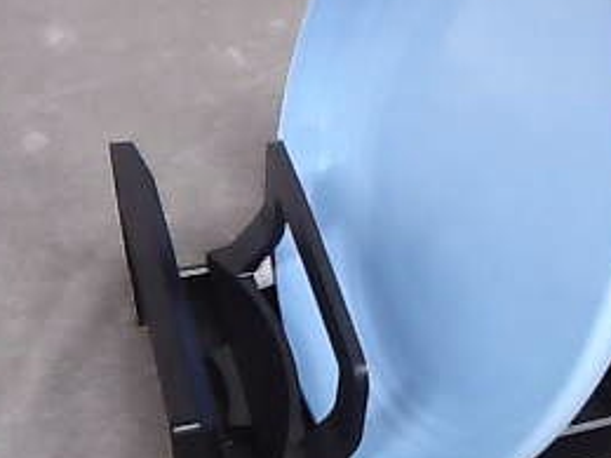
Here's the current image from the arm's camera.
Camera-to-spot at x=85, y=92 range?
511 mm
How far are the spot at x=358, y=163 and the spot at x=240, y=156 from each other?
98 mm
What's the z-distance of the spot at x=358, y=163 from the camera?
398 mm
